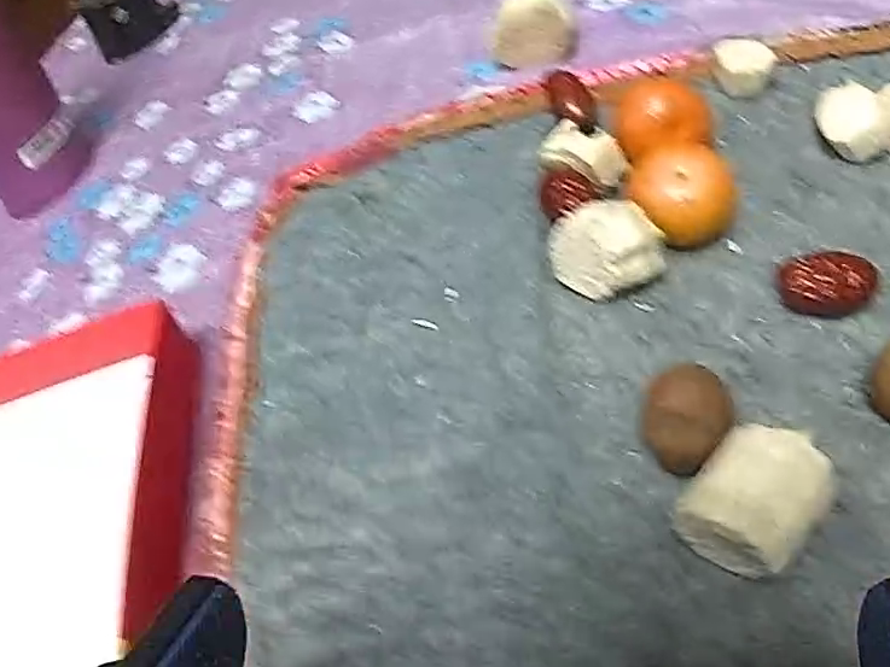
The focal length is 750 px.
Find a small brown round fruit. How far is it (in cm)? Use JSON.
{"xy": [684, 413], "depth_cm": 17.4}
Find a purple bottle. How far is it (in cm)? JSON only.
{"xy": [0, 113], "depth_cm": 30.2}
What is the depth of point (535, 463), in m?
0.193
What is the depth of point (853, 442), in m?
0.183
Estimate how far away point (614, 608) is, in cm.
16.5
